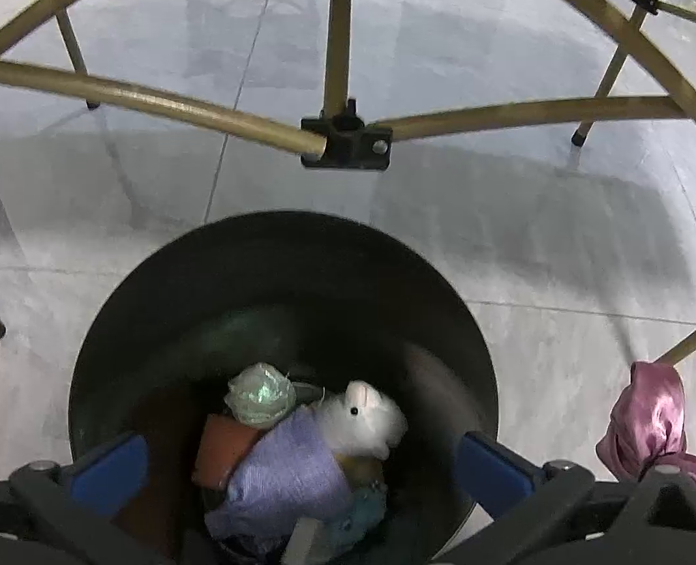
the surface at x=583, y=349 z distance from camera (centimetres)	56.5
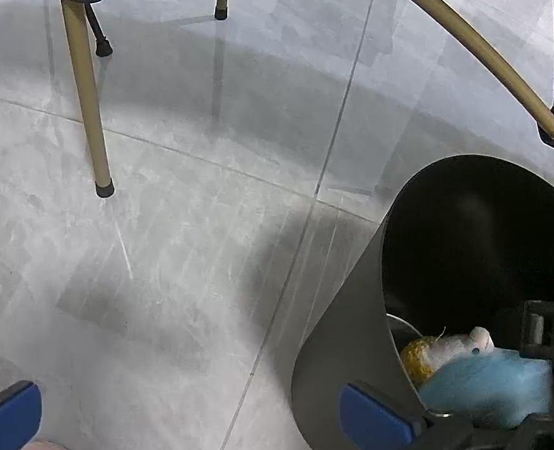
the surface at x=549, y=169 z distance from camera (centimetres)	75.5
